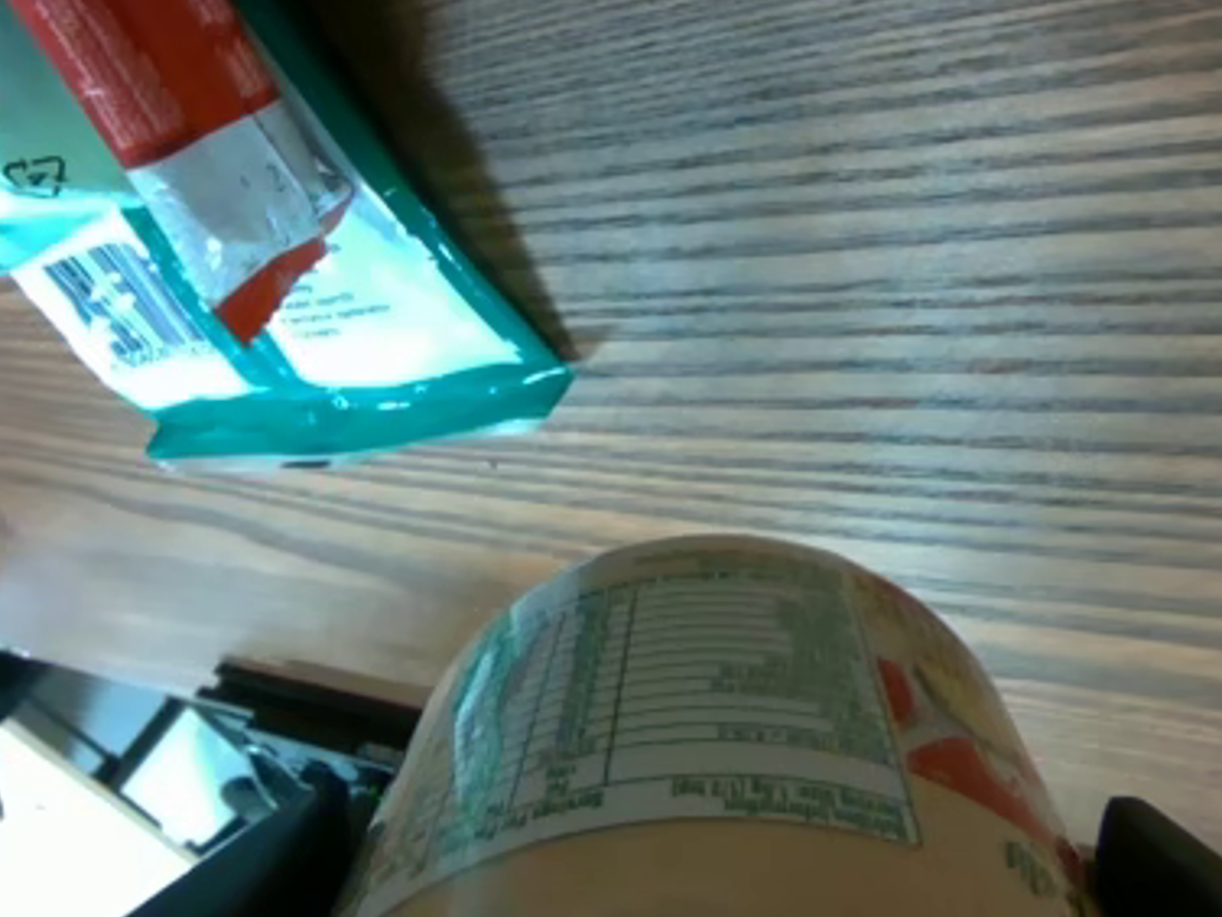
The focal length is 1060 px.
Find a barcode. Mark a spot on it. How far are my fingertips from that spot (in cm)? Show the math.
Where the fingertips would meet: pixel (721, 850), depth ≈ 9.5 cm
Barcode: pixel (108, 284), depth ≈ 23.8 cm
Forward = object depth − fingertip depth = 23.8 − 9.5 = 14.3 cm
Right of the fingertips ≈ -14.0 cm
Down from the fingertips ≈ -7.5 cm
Straight-line distance = √(forward² + right² + down²) = √(14.3² + (-14.0)² + (-7.5)²) = 21.4 cm
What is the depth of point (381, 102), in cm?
18.6
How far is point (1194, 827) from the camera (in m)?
0.25
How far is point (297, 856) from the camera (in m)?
0.08
